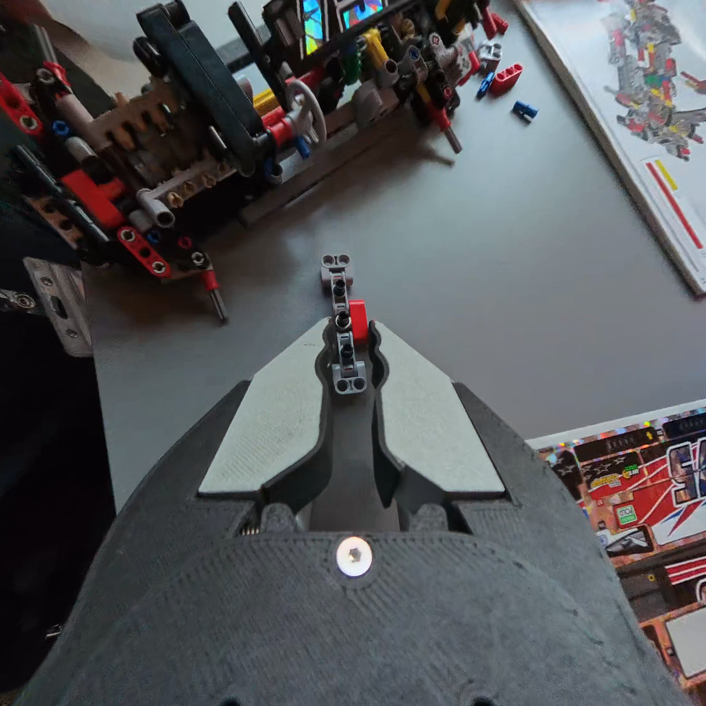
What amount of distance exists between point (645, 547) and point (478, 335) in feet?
0.416

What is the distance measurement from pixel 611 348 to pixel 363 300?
0.142 metres

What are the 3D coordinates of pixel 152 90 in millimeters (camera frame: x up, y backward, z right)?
(98, -111, -75)

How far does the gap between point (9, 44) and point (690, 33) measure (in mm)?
422

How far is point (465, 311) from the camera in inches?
6.41

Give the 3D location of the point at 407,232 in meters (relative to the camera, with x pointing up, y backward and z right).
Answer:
(0.070, -0.171, 0.031)

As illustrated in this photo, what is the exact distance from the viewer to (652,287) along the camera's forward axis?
176 millimetres

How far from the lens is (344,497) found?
13.6cm

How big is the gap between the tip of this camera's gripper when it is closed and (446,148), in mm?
134

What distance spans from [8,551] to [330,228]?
0.257 m

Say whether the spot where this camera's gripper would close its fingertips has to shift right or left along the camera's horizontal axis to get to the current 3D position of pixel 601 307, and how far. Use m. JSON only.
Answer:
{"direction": "right", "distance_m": 0.143}

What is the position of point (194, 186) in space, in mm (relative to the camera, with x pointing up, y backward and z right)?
(70, -124, -67)

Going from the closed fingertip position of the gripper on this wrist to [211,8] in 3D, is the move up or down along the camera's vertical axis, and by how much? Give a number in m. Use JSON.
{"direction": "up", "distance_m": 0.213}

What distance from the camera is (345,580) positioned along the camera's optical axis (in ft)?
0.155

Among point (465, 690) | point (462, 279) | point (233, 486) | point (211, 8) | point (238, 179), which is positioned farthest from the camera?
point (211, 8)

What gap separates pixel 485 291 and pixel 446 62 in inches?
4.98

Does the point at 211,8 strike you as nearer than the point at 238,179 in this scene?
No

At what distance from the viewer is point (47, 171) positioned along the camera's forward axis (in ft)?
0.372

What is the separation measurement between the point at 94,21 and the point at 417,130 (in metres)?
0.211

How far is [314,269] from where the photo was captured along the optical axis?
0.527ft

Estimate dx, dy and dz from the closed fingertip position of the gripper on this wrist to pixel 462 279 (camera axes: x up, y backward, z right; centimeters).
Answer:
(2.7, -1.4, 6.2)

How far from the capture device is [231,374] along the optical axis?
0.473 ft

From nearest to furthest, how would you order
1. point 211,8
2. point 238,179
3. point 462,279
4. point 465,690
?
1. point 465,690
2. point 238,179
3. point 462,279
4. point 211,8

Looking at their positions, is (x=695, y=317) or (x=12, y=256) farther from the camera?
(x=695, y=317)

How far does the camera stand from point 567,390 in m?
0.157

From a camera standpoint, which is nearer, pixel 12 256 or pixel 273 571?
pixel 273 571

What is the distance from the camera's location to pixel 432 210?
6.91 inches
